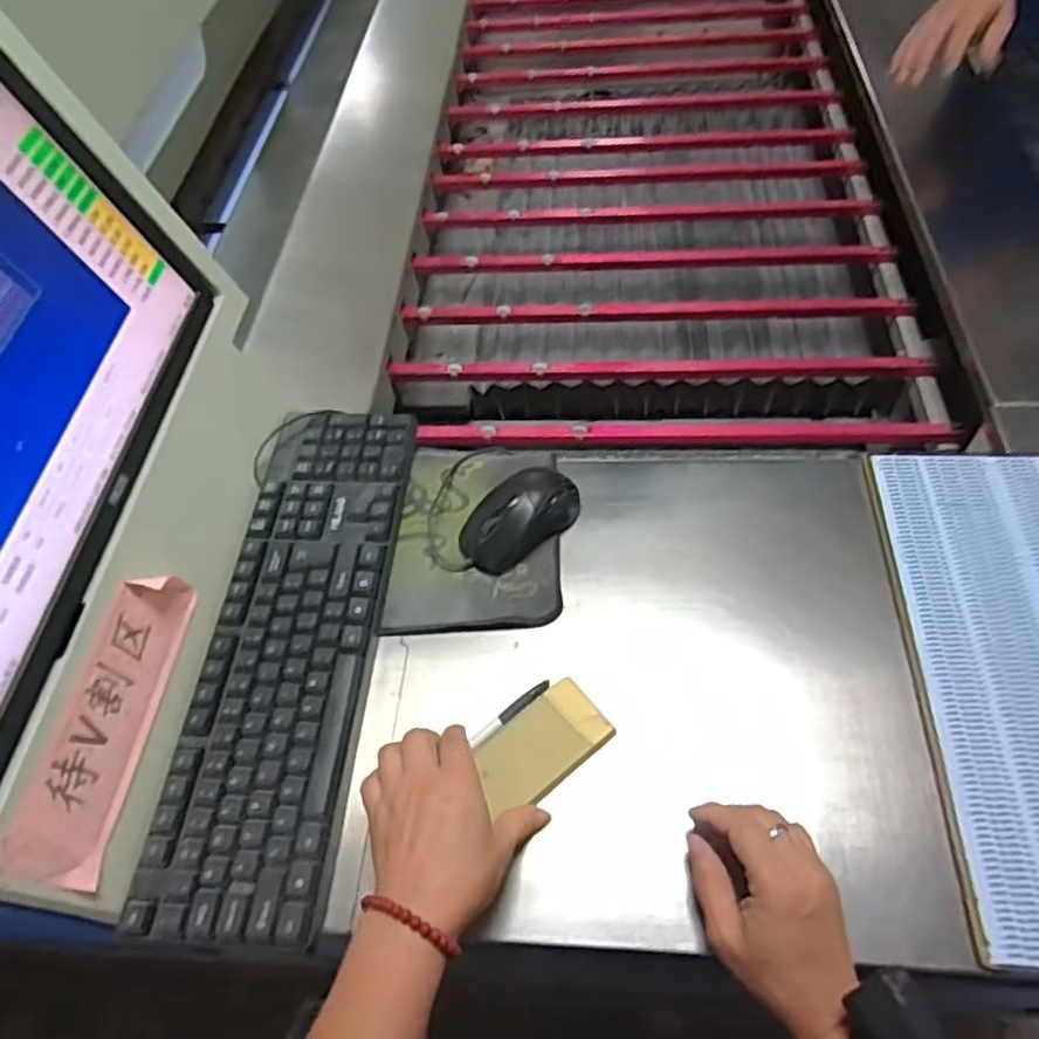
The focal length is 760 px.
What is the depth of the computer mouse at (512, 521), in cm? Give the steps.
Endpoints: (462, 557), (570, 479)
Real size ≈ 10.9 cm
Size in the image = sqrt((570 - 462)^2 + (557 - 479)^2) = 133 px
Depth = focal length * real size / size in the image = 760 * 10.9 / 133 = 62.3 cm
